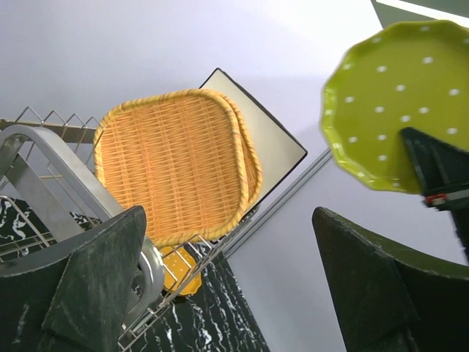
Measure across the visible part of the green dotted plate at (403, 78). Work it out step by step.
Real size ≈ 19.2 cm
Edge pixels: (395, 24), (395, 191)
Size in the image = 191 - 24 = 167 px
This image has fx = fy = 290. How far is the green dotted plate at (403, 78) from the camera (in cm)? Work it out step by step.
Depth = focal length * real size / size in the image = 290 * 19.2 / 167 = 33.3 cm
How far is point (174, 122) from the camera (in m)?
0.387
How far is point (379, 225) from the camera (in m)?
0.877
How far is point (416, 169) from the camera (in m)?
0.326
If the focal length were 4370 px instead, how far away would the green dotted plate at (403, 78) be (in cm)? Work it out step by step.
Depth = focal length * real size / size in the image = 4370 * 19.2 / 167 = 502.4 cm
